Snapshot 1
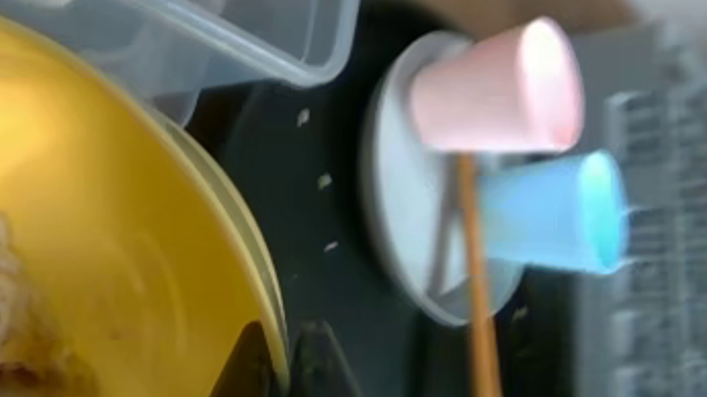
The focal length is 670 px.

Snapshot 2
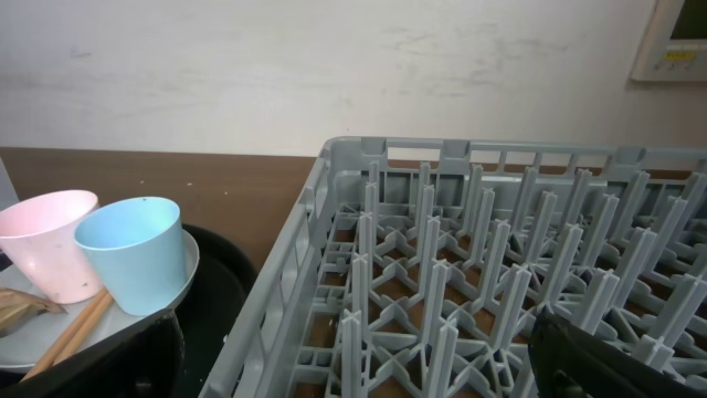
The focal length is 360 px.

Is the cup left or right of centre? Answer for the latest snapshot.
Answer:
left
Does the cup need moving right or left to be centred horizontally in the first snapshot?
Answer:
left
